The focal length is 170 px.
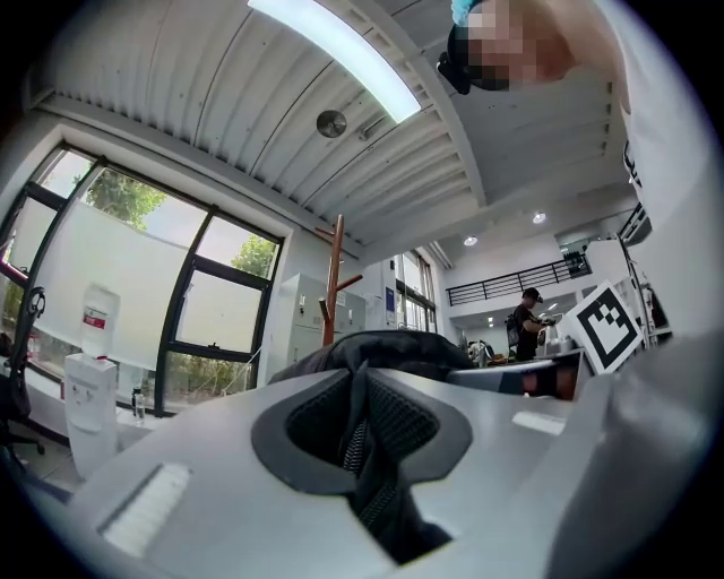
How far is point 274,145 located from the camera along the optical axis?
1287 millimetres

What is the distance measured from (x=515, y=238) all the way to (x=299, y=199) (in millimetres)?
8181

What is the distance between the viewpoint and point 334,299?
521 mm

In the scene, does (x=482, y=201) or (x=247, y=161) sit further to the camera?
(x=482, y=201)

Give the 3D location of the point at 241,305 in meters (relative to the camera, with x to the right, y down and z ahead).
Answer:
(-1.318, 0.212, 1.694)

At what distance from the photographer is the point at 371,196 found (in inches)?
76.99

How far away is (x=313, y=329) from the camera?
4.753ft

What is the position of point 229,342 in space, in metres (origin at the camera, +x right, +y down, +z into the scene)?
(-1.371, 0.584, 1.505)

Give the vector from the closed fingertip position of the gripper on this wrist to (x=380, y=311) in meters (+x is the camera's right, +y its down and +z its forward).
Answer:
(0.401, 0.409, 3.058)

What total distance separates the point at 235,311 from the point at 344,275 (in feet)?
5.178

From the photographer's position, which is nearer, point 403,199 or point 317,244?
point 403,199

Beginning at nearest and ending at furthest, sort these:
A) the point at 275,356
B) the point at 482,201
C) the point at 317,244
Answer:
1. the point at 275,356
2. the point at 482,201
3. the point at 317,244

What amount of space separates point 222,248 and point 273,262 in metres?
0.646

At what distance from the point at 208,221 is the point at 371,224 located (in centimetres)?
213.6

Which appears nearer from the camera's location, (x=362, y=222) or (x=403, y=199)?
(x=403, y=199)

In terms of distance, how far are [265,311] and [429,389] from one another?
2095 millimetres

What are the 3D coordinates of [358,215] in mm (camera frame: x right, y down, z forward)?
(-12, -1009, 2289)

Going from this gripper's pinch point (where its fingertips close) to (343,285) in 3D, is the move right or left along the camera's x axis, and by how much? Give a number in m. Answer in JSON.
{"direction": "left", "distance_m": 0.057}

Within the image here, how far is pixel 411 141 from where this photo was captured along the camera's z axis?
1286mm

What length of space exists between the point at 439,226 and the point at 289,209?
194.8 cm

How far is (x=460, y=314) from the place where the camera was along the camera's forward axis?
268.08 inches

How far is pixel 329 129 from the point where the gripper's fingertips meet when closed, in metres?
1.364

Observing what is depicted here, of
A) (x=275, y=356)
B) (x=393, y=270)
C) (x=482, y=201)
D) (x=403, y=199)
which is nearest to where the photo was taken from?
(x=275, y=356)

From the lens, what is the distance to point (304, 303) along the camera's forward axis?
1.439m

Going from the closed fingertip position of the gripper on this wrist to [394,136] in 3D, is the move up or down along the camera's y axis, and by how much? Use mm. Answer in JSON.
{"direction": "up", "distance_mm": 1438}

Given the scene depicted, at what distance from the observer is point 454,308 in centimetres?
705.5

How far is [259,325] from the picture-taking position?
175.3 cm
